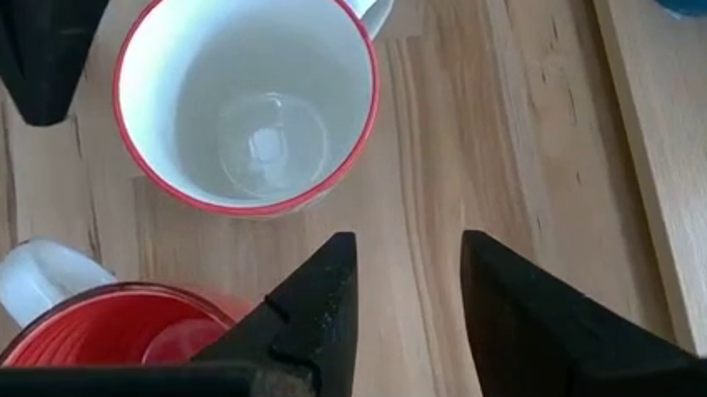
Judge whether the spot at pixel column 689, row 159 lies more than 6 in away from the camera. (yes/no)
Yes
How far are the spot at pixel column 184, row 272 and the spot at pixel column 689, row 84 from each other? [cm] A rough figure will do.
Around 26 cm, point to point.
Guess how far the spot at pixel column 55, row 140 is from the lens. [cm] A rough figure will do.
Depth: 27 cm.
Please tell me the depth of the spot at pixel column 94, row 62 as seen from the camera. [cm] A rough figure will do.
Somewhere near 27 cm.
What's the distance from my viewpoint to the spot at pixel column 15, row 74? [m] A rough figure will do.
The depth is 0.18 m.
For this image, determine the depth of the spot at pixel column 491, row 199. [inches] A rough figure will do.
Estimated at 11 in.
